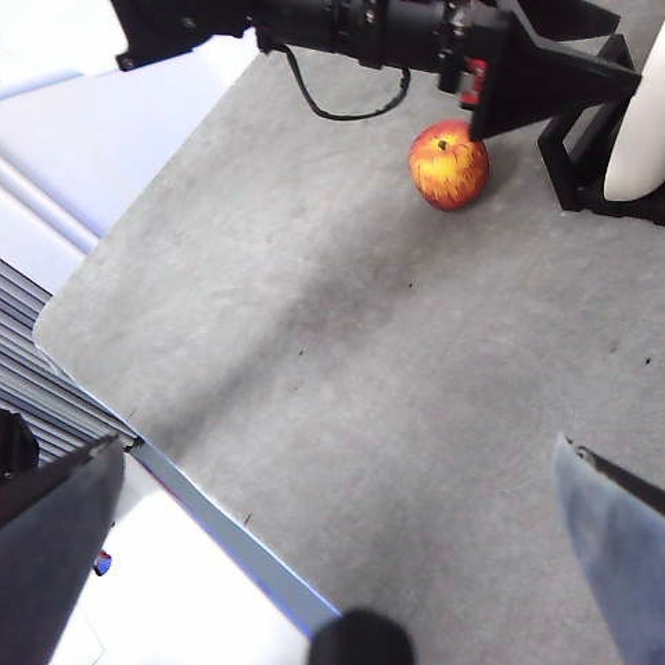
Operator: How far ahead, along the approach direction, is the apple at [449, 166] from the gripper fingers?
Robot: The forward offset of the apple at [449, 166] from the gripper's fingertips along the gripper's axis is 17.2 inches.
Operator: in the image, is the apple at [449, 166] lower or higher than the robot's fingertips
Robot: The apple at [449, 166] is higher in the image.
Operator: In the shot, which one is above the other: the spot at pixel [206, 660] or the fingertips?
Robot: The fingertips appear above the spot at pixel [206, 660] in the shot.
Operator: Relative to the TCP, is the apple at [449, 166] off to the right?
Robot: Yes
